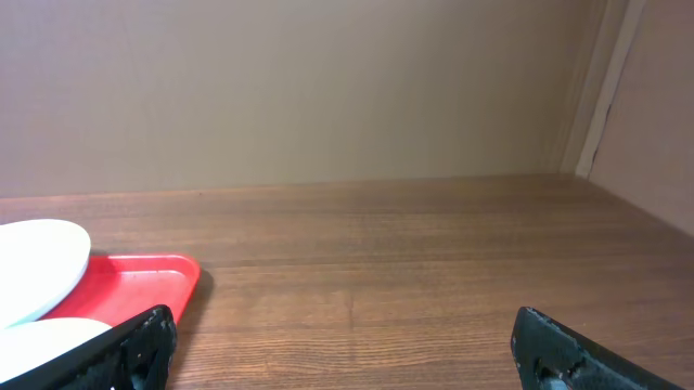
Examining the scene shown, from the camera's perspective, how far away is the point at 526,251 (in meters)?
0.448

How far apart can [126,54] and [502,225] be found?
606mm

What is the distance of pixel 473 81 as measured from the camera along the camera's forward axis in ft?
1.945

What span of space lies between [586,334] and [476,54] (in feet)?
1.432

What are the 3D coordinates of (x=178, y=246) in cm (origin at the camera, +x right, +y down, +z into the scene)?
(-21.4, 6.8, 45.2)

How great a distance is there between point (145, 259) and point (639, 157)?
738 millimetres

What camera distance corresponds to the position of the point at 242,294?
14.67 inches

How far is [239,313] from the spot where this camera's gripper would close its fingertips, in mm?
286

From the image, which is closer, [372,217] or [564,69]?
[372,217]

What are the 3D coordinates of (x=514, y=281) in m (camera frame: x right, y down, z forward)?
(0.193, 0.099, 0.397)

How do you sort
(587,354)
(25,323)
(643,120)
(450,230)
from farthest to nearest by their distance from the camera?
(643,120)
(450,230)
(25,323)
(587,354)

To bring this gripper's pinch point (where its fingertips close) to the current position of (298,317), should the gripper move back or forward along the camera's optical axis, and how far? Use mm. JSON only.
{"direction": "forward", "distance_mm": 248}

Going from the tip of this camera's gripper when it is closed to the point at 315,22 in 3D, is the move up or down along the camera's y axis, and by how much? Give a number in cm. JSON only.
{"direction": "up", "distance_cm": 29.2}

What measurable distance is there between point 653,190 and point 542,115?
20.5 centimetres

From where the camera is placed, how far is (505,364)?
29.6 cm

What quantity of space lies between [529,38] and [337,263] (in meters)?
0.484

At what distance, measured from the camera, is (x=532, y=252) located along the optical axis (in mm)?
446

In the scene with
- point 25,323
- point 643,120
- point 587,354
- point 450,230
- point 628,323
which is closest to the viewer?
point 587,354

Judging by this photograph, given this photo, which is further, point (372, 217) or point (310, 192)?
point (310, 192)

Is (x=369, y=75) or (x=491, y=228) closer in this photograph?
(x=491, y=228)

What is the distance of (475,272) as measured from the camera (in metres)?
0.410

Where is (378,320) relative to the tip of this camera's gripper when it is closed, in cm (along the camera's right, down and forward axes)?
(3.4, 8.8, 24.7)

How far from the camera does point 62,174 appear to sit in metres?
0.580

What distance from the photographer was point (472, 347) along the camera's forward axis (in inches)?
12.33

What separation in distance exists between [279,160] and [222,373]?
386 millimetres

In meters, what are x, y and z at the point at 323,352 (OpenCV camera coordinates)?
(-0.018, 0.139, 0.307)

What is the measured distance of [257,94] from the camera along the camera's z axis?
56.3 cm
